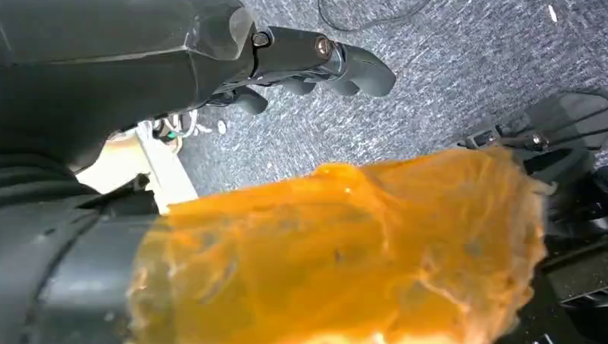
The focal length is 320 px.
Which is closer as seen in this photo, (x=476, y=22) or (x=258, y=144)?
(x=476, y=22)

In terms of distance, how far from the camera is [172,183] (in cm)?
152.6

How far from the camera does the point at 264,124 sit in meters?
1.050

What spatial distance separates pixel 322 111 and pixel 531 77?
18.38 inches

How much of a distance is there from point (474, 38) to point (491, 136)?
17.7 centimetres

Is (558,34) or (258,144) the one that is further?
(258,144)

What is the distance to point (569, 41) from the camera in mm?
486

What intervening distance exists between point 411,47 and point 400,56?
0.094 feet

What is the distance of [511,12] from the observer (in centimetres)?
52.4

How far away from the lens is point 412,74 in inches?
26.22

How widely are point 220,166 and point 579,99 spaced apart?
1.138 meters

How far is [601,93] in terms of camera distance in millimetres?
479

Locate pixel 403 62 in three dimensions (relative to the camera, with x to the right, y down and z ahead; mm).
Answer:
(207, -228, 670)

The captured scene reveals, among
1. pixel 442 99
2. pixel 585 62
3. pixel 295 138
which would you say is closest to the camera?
pixel 585 62

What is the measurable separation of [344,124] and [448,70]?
0.285 meters

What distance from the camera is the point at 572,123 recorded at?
1.640 ft

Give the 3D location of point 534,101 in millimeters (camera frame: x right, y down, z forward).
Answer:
(387, -119, 538)

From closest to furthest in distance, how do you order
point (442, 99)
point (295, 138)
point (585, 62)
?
point (585, 62) → point (442, 99) → point (295, 138)

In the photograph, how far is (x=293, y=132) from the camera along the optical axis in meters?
0.966

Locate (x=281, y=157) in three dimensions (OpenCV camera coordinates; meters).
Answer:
(-0.072, -0.047, 1.040)

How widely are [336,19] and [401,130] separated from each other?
0.299 meters

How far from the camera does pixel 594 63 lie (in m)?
0.475

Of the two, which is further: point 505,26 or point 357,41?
point 357,41
